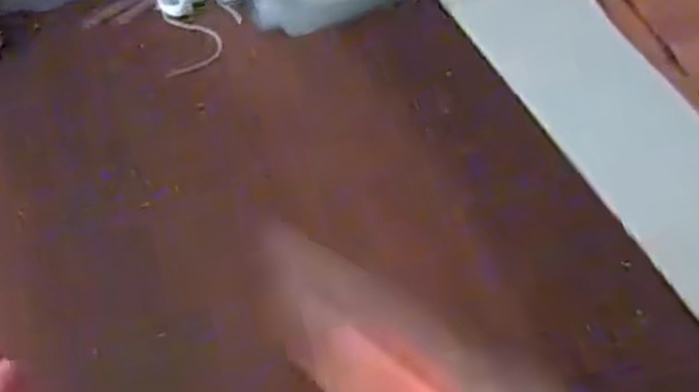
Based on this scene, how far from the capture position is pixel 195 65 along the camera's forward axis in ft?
1.636

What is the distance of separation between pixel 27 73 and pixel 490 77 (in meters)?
0.274

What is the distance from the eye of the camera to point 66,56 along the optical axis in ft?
1.612

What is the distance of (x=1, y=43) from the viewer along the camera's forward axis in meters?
0.483

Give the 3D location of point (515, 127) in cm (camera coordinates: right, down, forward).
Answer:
(8.9, -3.9, 48.6)

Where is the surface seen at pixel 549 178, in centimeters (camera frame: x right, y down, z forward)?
(10.3, -1.0, 46.7)

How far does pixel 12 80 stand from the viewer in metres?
0.477

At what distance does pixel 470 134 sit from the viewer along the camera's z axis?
476mm

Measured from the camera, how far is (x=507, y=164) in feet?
1.528

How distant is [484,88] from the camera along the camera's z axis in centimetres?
50.3

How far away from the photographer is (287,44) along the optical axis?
50.7 cm

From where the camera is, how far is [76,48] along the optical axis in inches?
19.48

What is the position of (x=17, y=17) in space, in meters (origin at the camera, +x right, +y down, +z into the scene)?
(-0.204, -0.110, 0.494)

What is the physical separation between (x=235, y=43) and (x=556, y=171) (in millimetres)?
197
